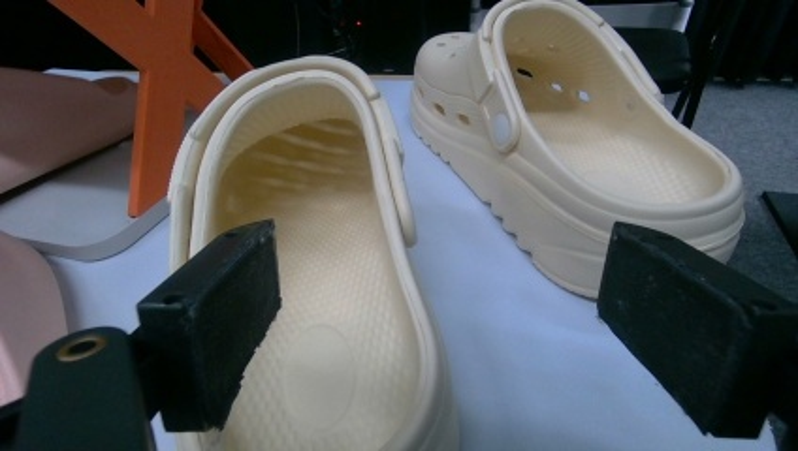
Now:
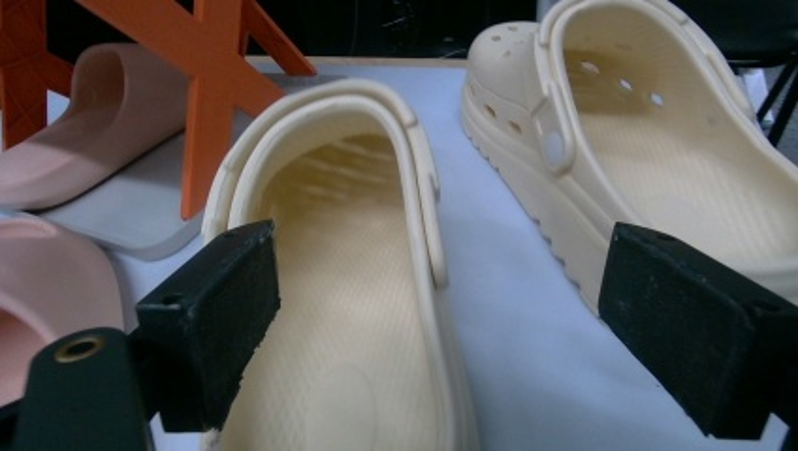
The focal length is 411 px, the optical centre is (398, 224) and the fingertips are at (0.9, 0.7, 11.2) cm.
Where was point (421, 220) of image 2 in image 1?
[388, 181]
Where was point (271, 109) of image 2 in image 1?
[237, 82]
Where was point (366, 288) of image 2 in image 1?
[333, 259]
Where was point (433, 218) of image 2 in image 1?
[401, 182]
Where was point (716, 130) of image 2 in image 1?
[633, 114]
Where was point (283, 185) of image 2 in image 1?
[239, 178]
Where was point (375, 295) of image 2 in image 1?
[344, 265]
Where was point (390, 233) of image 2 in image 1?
[353, 213]
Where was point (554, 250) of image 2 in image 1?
[505, 226]
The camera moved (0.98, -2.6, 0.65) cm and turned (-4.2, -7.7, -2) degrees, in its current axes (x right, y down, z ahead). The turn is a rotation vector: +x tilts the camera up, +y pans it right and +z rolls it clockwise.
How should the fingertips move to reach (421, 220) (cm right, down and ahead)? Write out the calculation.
Same point in image 1: (388, 181)
Lens distortion: small
Without the rotation = (388, 181) rotated by (4.2, 7.7, 2) degrees = (446, 151)
Disparity in y = 151 − 220 = -69 px
Pixels from centre = 151 − 224 = -73 px
Depth = (focal length × move down − pixels from centre × move ahead) ÷ disparity = (411 × (-2.6) − (-73) × 0.65) ÷ (-69) = (-1068.6 − (-47.45)) ÷ (-69) = -1021.15 ÷ (-69) = 14.8 cm
Right of the camera = (x − centre x) × depth ÷ focal length = (421 − 398) × 14.8 ÷ 411 = 0.8 cm
Down from the camera = (y − centre y) × depth ÷ focal length = (220 − 224) × 14.8 ÷ 411 = -0.1 cm
From the fingertips = (right, down, depth) − fingertips = (0.8, -0.1, 14.8) − (0.9, 0.7, 11.2) = (-0.1, -0.8, 3.6) cm
If I closed now, would that point be between the fingertips? no
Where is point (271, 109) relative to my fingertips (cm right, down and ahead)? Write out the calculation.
Same point in image 1: (237, 82)
Lens distortion: small
Without the rotation = (237, 82) rotated by (4.2, 7.7, 2) degrees = (300, 50)
Disparity in y = 50 − 109 = -59 px
Pixels from centre = 50 − 224 = -174 px
Depth = (focal length × move down − pixels from centre × move ahead) ÷ disparity = (411 × (-2.6) − (-174) × 0.65) ÷ (-59) = (-1068.6 − (-113.1)) ÷ (-59) = -955.5 ÷ (-59) = 16.2 cm
Right of the camera = (x − centre x) × depth ÷ focal length = (271 − 398) × 16.2 ÷ 411 = -5.0 cm
Down from the camera = (y − centre y) × depth ÷ focal length = (109 − 224) × 16.2 ÷ 411 = -4.5 cm
From the fingertips = (right, down, depth) − fingertips = (-5.0, -4.5, 16.2) − (0.9, 0.7, 11.2) = (-5.9, -5.2, 5.0) cm
If I closed now, would that point be between the fingertips? no
